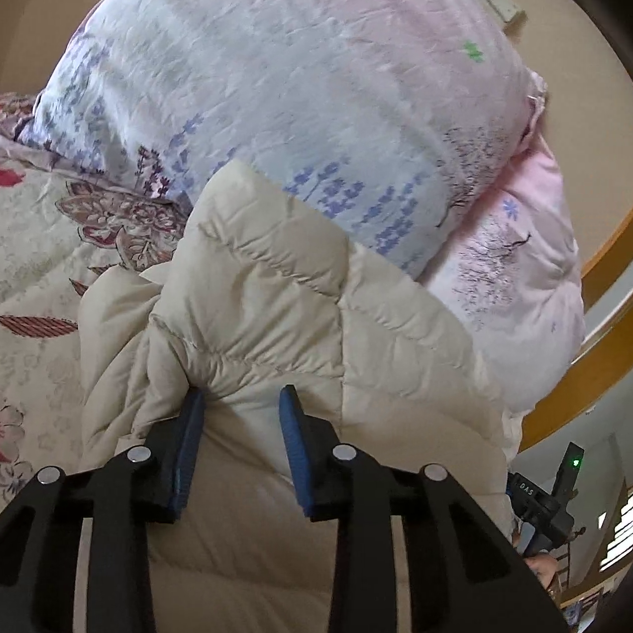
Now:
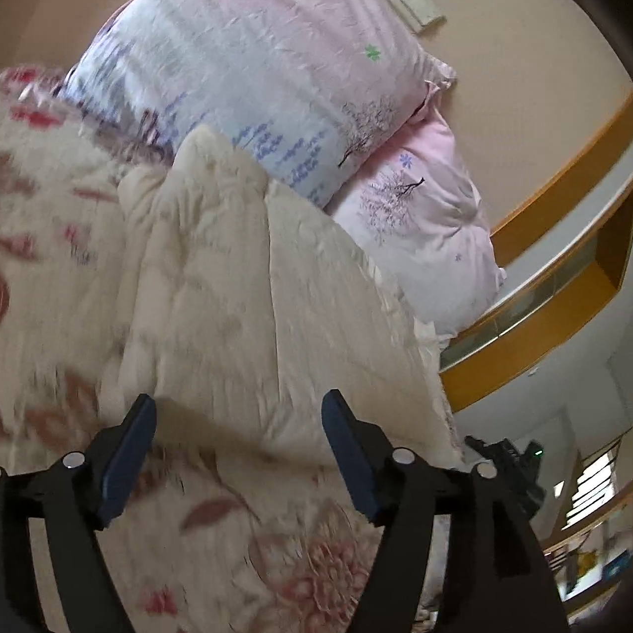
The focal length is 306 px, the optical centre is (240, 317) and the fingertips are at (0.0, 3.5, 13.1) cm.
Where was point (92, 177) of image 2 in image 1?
[43, 285]
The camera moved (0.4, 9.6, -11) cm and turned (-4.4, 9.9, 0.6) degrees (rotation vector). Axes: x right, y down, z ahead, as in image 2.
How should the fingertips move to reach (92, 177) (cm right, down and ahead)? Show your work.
In image 1: (43, 285)
Lens distortion: significant, but it mostly cancels in the depth
Corrected for the turn = (43, 285) rotated by (4.4, -9.9, -0.6) degrees = (-46, 257)
Parallax in x = -46 − 92 = -138 px
Pixels from centre = -46 − 240 = -286 px
Depth = (focal length × move right − pixels from centre × move ahead) / parallax = (306 × 0.4 − (-286) × (-11)) / (-138) = (122.4 − 3146) / (-138) = -3023.6 / (-138) = 21.9 cm
Right of the camera ≈ -12.6 cm
Down from the camera ≈ -11.9 cm
From the fingertips = (right, down, depth) − fingertips = (-12.6, -11.9, 21.9) − (0.0, 3.5, 13.1) = (-12.6, -15.4, 8.8) cm
Is that point where the fingertips would close? no
